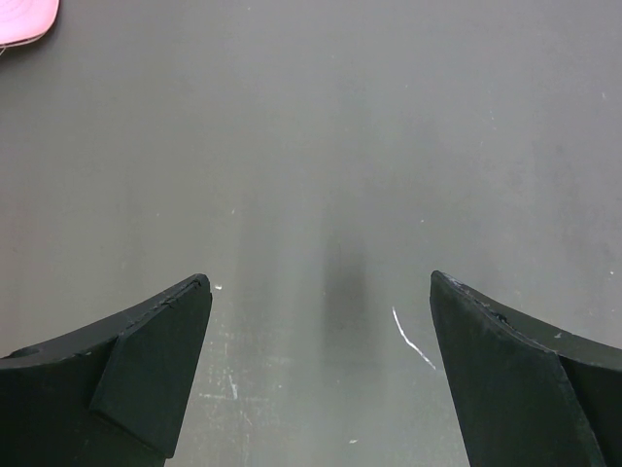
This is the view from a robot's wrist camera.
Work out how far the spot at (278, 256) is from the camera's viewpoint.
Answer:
23.6 cm
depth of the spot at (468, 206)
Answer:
22.7 cm
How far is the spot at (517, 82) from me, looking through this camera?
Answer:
23.7 cm
